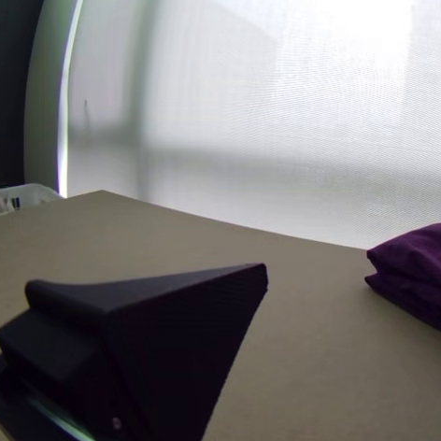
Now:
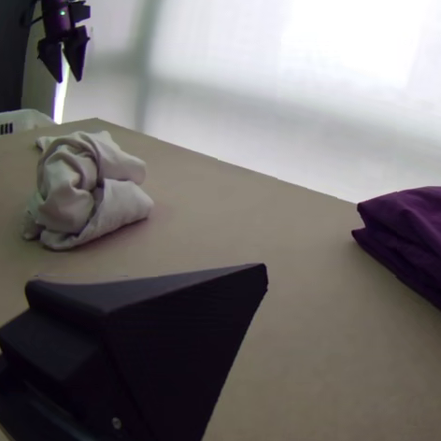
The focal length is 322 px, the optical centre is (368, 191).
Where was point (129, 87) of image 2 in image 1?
[128, 158]
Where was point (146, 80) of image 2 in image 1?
[143, 151]
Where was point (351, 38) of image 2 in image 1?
[337, 87]
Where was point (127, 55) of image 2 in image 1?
[122, 127]
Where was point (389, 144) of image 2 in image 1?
[389, 185]
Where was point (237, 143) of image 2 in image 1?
[242, 203]
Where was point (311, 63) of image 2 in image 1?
[302, 116]
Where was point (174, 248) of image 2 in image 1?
hidden
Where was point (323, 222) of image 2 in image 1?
[336, 272]
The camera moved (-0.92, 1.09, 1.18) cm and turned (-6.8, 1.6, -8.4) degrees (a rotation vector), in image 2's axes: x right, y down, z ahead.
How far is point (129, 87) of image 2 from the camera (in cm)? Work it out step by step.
Match in image 1: (128, 158)
Lens distortion: too large to triangulate
Estimated depth ≈ 68.6 cm
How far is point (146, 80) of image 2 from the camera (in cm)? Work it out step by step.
Match in image 1: (143, 151)
Lens distortion: too large to triangulate
Estimated depth ≈ 67.1 cm
